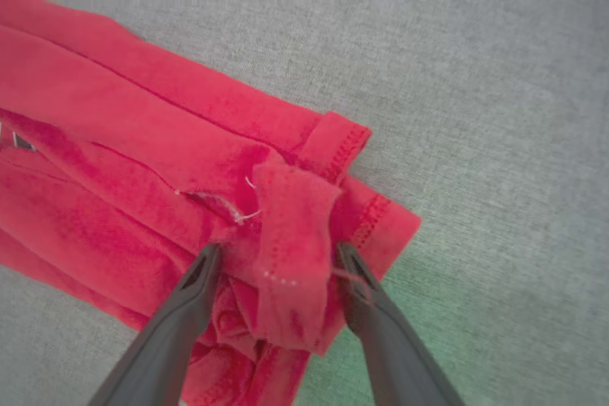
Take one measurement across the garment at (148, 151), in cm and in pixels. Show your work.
Physical span ~ 11.8 cm
Endpoints: (86, 301), (187, 60)
Span in pixels = sqrt((187 - 86)**2 + (301 - 60)**2) = 261 px
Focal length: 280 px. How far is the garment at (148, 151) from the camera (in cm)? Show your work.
Distance = focal length * physical span / span in pixels = 280 * 11.8 / 261 = 12.7 cm
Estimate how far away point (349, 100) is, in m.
0.12
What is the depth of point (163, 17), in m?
0.14
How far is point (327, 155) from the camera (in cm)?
9.9
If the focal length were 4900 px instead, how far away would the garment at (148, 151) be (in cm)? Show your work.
Distance = focal length * physical span / span in pixels = 4900 * 11.8 / 261 = 221.5 cm
